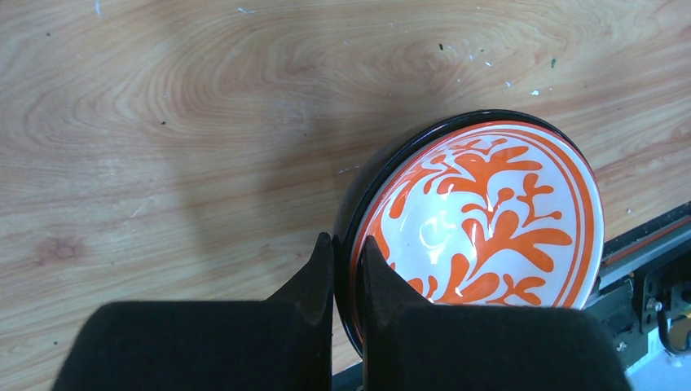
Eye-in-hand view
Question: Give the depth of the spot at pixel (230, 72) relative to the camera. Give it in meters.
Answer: 0.155m from the camera.

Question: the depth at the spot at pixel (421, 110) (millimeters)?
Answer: Roughly 201mm from the viewpoint.

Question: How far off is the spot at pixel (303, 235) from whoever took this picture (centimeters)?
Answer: Around 18.4cm.

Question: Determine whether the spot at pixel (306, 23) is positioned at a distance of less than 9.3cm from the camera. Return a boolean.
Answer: false

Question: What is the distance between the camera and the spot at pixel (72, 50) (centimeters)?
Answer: I'd estimate 13.1cm.

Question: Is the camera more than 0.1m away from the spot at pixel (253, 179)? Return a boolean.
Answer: true

